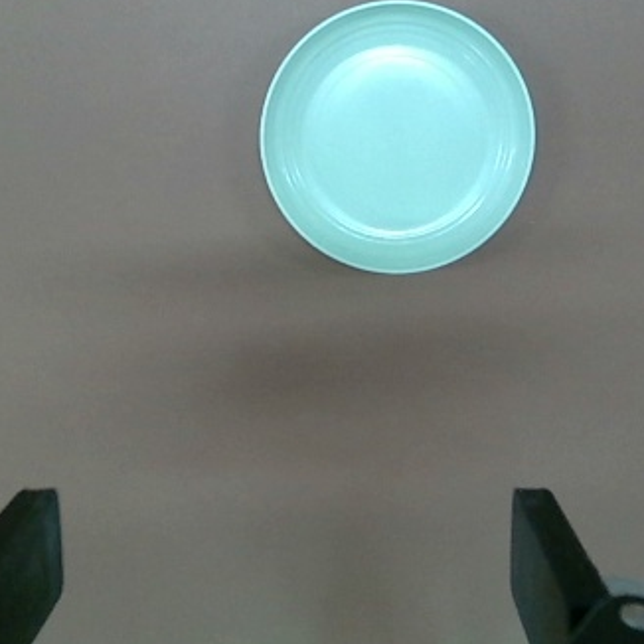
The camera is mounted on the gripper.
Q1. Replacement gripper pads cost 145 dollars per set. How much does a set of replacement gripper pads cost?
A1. 145 dollars.

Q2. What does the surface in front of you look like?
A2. A plain, greyish-brown flat surface.

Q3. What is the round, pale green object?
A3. It is a plate.

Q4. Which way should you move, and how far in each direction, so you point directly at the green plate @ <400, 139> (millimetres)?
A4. 57 to the right, 83 up

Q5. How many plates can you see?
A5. I can see one plate.

